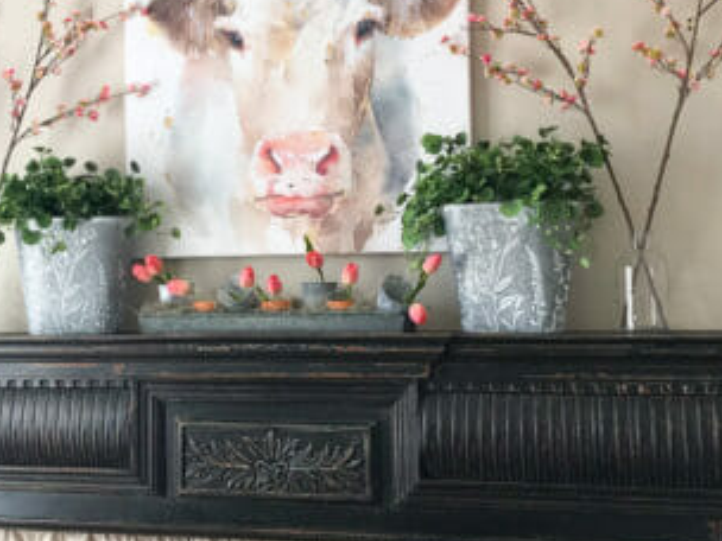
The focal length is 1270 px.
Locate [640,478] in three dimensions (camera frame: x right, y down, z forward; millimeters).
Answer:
(516, 384, 2416)

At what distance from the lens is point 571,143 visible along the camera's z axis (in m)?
2.66

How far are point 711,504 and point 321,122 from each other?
3.71 feet

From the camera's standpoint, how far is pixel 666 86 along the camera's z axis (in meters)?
2.66

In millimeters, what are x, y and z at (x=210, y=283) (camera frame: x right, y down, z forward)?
(-344, 29, 2893)

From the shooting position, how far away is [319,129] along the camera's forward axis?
111 inches

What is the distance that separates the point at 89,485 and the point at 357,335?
685mm

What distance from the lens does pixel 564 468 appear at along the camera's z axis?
2.44 m

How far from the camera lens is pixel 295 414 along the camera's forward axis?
2565 millimetres

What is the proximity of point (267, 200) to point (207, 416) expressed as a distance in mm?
521

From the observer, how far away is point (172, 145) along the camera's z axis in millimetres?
2897

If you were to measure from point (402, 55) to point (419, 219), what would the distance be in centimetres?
42

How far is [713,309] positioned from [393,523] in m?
0.78

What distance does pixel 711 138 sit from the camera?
264 cm

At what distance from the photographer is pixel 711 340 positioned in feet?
7.64

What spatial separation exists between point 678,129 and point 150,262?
1143mm

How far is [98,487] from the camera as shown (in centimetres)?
268

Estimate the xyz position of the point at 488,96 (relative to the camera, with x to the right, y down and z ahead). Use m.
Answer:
(0.27, -0.38, 2.75)
